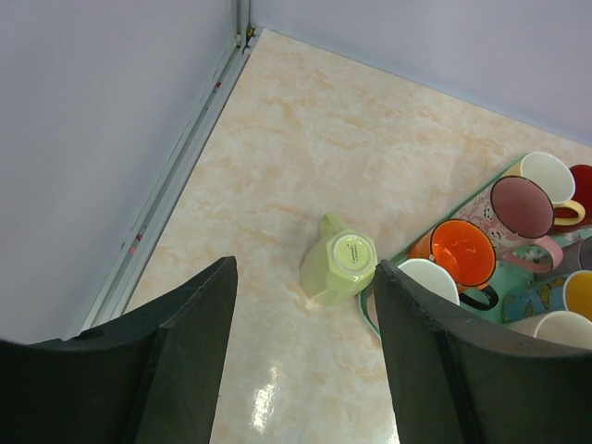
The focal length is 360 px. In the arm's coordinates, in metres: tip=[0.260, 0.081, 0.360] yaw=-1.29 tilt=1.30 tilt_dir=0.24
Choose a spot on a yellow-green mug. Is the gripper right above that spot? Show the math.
Yellow-green mug: pixel (339, 264)
Going straight down, the gripper lands at: (262, 348)
Offset right in the picture: about 0.076 m
Offset up in the picture: about 0.079 m
Picture right, in the arm's axes = (cos(yaw), sin(yaw)) = (cos(-1.29), sin(-1.29)) = (0.277, -0.961)
Picture up, in the arm's axes = (-sin(yaw), cos(yaw)) = (0.961, 0.277)
Move = offset right * picture right + offset up * picture up = 0.076 * (0.277, -0.961) + 0.079 * (0.961, 0.277) = (0.097, -0.051) m
Goal = tip + move = (0.260, 0.081) + (0.097, -0.051) = (0.357, 0.030) m
Length of the move = sqrt(0.097^2 + (-0.051)^2) = 0.110 m
Lined up (within 0.02 m)? 0.110 >= 0.02, so no
